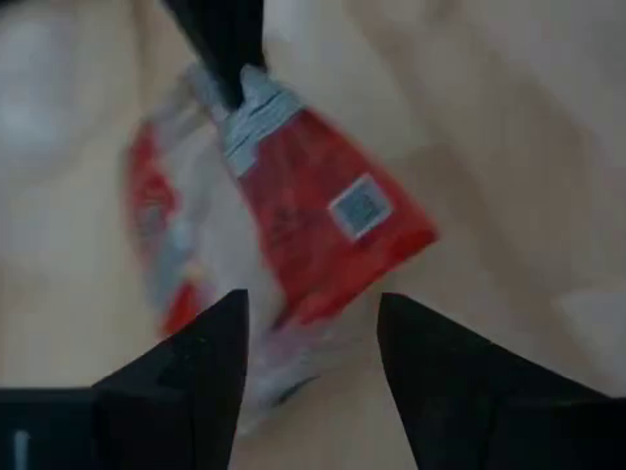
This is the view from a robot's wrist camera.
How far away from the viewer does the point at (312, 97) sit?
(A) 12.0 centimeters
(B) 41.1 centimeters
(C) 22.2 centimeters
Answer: C
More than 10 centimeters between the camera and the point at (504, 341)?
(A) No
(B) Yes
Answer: B
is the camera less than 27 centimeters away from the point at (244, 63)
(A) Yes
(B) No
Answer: A
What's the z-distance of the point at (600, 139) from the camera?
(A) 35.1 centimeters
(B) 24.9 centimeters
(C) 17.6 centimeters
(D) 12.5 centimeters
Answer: C
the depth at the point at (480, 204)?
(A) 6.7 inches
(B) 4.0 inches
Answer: A
